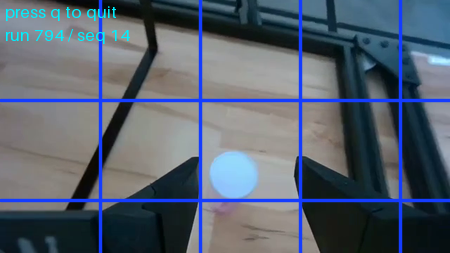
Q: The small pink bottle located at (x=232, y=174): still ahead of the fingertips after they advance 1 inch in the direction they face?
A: no
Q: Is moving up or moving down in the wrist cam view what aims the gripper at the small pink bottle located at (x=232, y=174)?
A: down
